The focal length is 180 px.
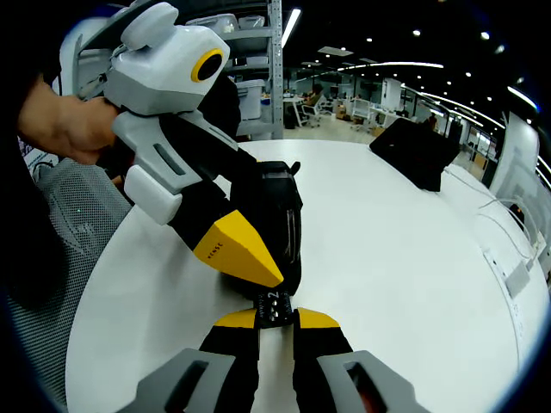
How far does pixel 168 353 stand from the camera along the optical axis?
0.307 feet

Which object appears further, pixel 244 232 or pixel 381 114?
pixel 381 114

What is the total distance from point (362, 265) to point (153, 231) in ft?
0.83

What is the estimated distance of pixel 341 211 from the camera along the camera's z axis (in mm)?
227

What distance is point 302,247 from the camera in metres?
0.18

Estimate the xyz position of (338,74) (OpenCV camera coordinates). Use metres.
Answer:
(1.930, -4.581, 4.160)

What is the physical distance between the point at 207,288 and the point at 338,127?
14.127ft

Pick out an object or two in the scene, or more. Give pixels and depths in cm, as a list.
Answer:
- blade (273, 303): 11.2 cm

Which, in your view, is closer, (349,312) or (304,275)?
(349,312)

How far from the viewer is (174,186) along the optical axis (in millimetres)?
74

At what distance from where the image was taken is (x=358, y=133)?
3322 mm

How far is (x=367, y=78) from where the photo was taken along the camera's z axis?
3.97m

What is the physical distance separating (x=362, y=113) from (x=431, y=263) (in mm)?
4766

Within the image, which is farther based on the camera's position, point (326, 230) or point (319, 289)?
point (326, 230)

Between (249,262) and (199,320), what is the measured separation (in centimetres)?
8.3

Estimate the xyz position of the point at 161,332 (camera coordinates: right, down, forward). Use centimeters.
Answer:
(-9.6, 9.3, 10.6)

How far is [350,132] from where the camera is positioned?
3.33 meters

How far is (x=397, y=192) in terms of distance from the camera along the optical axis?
26.8 cm
